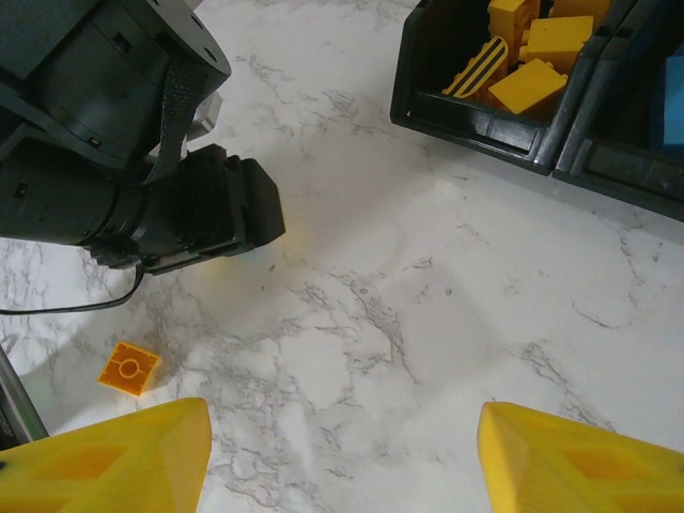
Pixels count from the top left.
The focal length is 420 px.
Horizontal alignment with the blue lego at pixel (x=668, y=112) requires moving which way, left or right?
Right.
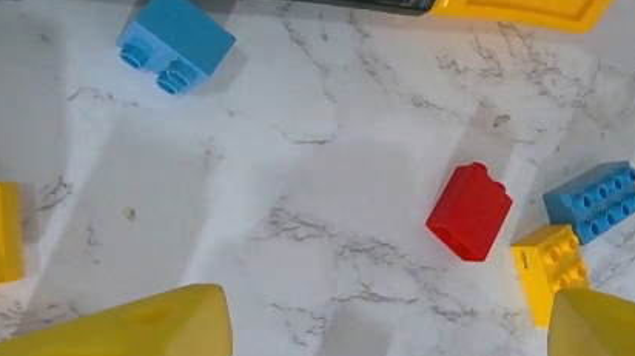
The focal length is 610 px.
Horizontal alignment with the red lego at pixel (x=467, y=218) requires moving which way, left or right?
Right.
